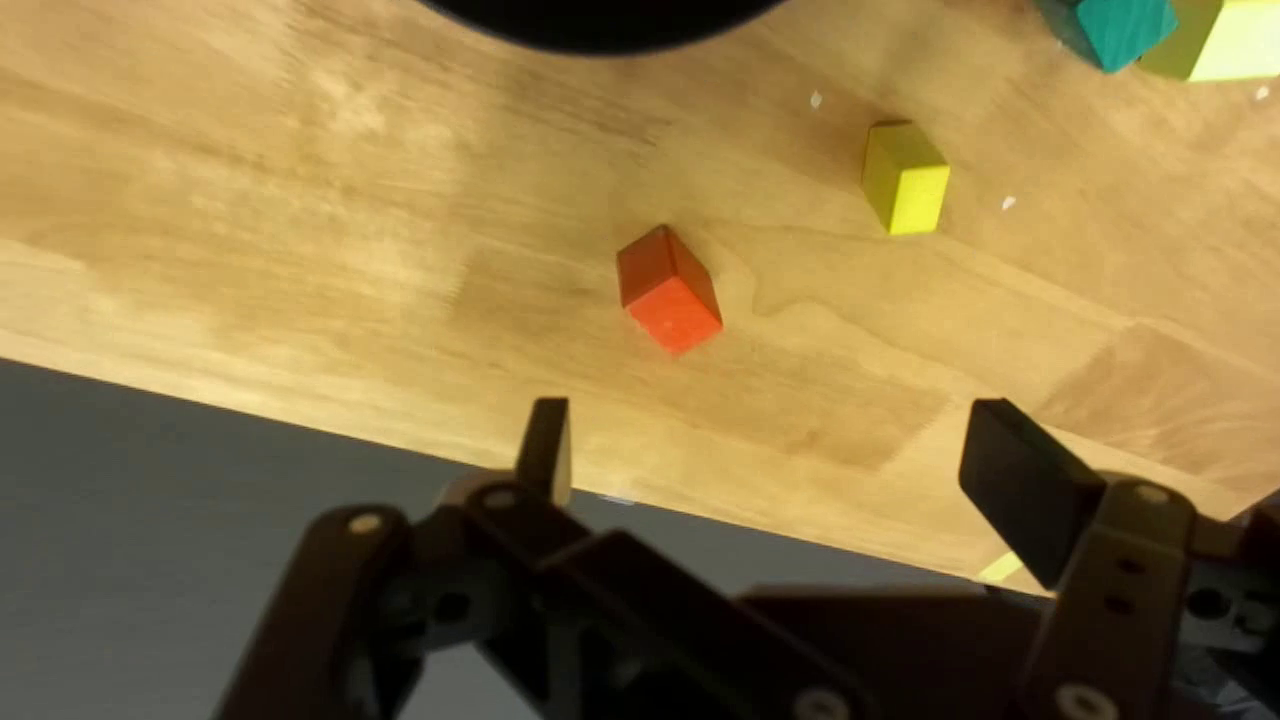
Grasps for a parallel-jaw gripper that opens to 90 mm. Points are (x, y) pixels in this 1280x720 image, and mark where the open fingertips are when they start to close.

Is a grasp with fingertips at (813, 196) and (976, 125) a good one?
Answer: Yes

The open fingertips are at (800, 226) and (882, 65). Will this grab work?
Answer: No

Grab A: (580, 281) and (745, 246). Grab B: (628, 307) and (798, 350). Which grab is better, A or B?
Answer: A

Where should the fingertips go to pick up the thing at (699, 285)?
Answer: [[640, 347], [678, 185]]

